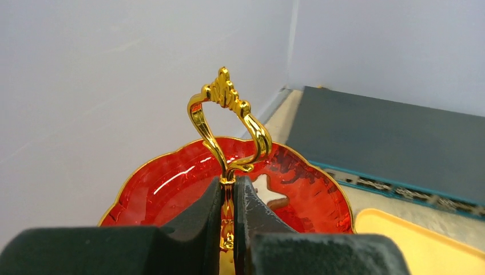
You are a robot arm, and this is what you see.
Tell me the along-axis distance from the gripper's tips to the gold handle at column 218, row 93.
9 mm
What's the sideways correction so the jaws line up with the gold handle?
5 mm to the left
